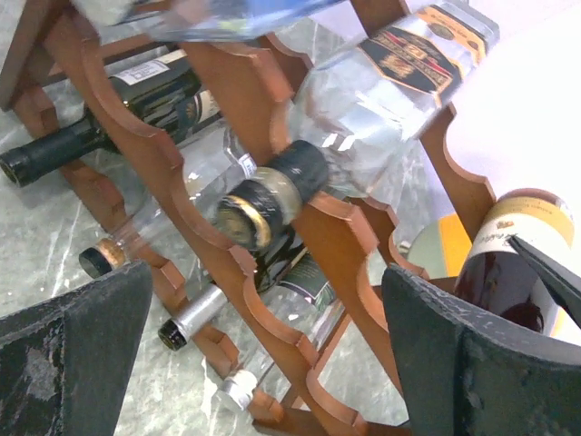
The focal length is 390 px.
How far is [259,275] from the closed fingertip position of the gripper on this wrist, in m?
0.271

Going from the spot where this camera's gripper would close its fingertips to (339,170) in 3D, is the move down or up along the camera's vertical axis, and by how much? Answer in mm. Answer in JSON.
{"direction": "up", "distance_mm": 44}

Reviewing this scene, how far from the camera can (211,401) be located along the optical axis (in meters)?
0.413

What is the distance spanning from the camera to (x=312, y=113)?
205 millimetres

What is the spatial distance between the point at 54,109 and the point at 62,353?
30.9 cm

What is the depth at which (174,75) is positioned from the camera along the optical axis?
1.222 ft

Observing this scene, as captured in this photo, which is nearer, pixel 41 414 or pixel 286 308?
pixel 41 414

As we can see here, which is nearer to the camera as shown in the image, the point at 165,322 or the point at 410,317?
the point at 410,317

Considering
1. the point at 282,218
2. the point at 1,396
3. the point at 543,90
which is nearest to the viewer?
the point at 1,396

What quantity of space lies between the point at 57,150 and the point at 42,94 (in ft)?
0.166

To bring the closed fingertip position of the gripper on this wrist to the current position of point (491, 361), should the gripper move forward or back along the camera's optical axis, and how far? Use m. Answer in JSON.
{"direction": "back", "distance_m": 0.079}

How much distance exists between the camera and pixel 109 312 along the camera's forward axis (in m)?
0.110

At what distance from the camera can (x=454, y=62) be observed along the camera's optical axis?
0.249 meters

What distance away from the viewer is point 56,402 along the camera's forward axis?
85 mm

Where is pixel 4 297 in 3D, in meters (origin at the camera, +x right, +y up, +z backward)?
(-0.231, -0.064, -0.307)

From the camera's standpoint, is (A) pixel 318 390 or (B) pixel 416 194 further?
(B) pixel 416 194

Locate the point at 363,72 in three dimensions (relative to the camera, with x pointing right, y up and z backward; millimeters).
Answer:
(39, 78, -211)

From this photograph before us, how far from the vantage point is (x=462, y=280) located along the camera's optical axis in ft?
1.040

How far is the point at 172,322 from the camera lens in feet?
1.185

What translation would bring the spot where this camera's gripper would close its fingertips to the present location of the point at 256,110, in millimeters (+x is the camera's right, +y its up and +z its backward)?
(-8, 73, -50)

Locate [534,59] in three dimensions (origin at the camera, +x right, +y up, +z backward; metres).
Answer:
(0.496, 0.322, -0.803)

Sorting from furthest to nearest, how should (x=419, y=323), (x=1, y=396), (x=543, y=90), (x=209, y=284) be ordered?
(x=543, y=90) → (x=209, y=284) → (x=419, y=323) → (x=1, y=396)

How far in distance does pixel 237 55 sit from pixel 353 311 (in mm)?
162

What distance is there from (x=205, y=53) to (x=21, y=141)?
0.245 meters

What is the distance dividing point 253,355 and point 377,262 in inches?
12.18

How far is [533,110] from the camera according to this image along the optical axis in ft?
2.619

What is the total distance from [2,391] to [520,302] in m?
0.313
